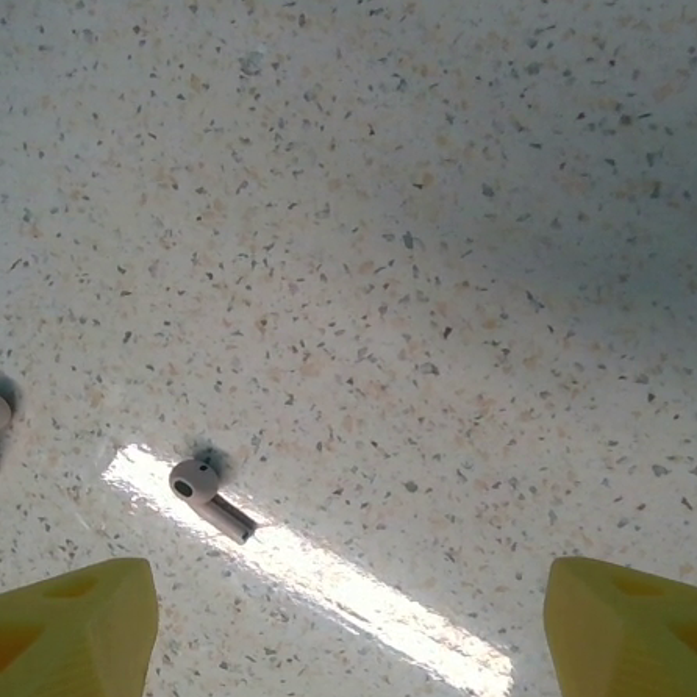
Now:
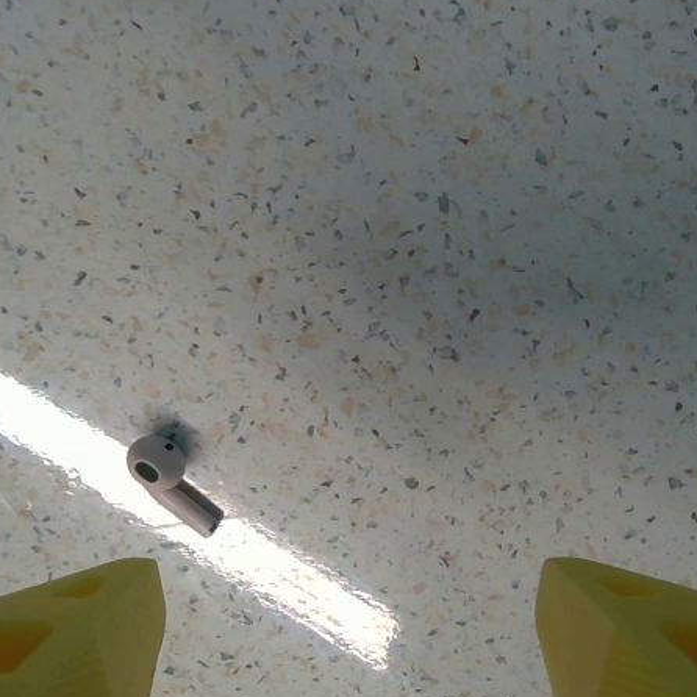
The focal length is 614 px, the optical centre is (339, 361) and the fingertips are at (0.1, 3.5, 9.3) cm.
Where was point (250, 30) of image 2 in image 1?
[237, 125]
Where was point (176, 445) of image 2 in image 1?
[210, 467]
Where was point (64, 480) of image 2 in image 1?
[128, 503]
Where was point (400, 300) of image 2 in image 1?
[382, 327]
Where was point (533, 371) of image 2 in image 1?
[507, 376]
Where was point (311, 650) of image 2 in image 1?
[341, 644]
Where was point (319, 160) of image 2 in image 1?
[301, 219]
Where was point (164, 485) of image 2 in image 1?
[199, 499]
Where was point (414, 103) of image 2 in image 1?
[373, 161]
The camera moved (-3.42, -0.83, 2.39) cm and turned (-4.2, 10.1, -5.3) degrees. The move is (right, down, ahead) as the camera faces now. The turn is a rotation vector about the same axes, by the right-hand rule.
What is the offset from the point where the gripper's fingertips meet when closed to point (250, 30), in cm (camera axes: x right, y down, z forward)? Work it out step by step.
Same point in image 1: (237, 125)
Lens distortion: small
Corrected for the turn = (237, 125) rotated by (4.2, -10.1, 5.3) degrees = (143, 45)
Parallax in x = 143 − 250 = -107 px
Pixels from centre = 143 − 339 = -196 px
Depth = (focal length × move right − pixels from centre × move ahead) ÷ parallax = (614 × (-3.42) − (-196) × 2.39) ÷ (-107) = (-2099.88 − (-468.44)) ÷ (-107) = -1631.44 ÷ (-107) = 15.2 cm
Right of the camera = (x − centre x) × depth ÷ focal length = (250 − 339) × 15.2 ÷ 614 = -2.2 cm
Down from the camera = (y − centre y) × depth ÷ focal length = (30 − 361) × 15.2 ÷ 614 = -8.2 cm
From the fingertips = (right, down, depth) − fingertips = (-2.2, -8.2, 15.2) − (0.1, 3.5, 9.3) = (-2.3, -11.7, 5.9) cm
Would closing now pinch that exact spot? no
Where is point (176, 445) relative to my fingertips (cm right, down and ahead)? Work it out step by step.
Same point in image 1: (210, 467)
Lens distortion: small
Corrected for the turn = (210, 467) rotated by (4.2, -10.1, 5.3) degrees = (86, 408)
Parallax in x = 86 − 176 = -90 px
Pixels from centre = 86 − 339 = -253 px
Depth = (focal length × move right − pixels from centre × move ahead) ÷ parallax = (614 × (-3.42) − (-253) × 2.39) ÷ (-90) = (-2099.88 − (-604.67)) ÷ (-90) = -1495.21 ÷ (-90) = 16.6 cm
Right of the camera = (x − centre x) × depth ÷ focal length = (176 − 339) × 16.6 ÷ 614 = -4.4 cm
Down from the camera = (y − centre y) × depth ÷ focal length = (445 − 361) × 16.6 ÷ 614 = 2.3 cm
From the fingertips = (right, down, depth) − fingertips = (-4.4, 2.3, 16.6) − (0.1, 3.5, 9.3) = (-4.5, -1.2, 7.3) cm
Would closing now pinch that exact spot? no
